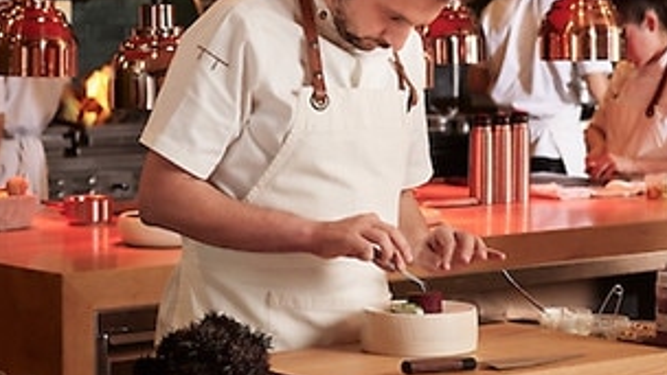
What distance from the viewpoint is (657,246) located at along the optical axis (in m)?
6.57

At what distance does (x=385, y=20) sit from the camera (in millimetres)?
4202

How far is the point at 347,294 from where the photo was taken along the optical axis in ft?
14.4

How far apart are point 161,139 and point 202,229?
0.19 meters

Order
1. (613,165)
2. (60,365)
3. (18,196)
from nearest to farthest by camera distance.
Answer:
(60,365)
(18,196)
(613,165)

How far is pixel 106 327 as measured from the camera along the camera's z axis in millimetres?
5352

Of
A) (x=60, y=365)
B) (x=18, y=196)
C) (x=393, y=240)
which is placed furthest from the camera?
(x=18, y=196)

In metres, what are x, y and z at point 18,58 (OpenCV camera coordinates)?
(-0.82, -0.34, 5.76)

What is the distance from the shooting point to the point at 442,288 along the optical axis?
233 inches

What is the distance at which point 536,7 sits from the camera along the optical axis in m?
9.13

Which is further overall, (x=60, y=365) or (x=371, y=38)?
(x=60, y=365)

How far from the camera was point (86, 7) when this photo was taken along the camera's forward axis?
10482 mm

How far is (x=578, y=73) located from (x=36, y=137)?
2.39 metres

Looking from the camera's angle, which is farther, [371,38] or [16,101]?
[16,101]

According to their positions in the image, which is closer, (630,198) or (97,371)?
(97,371)

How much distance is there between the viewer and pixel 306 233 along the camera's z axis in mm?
4078

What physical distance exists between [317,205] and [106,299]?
1.07 m

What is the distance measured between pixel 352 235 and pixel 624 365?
536 millimetres

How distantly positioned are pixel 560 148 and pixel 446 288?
3.44 m

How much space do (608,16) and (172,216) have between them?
282cm

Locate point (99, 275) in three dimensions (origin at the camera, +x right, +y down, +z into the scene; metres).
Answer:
(-0.56, 0.21, 5.33)

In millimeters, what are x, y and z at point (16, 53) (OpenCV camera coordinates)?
(-828, -349, 5756)

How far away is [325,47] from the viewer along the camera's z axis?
4.38m
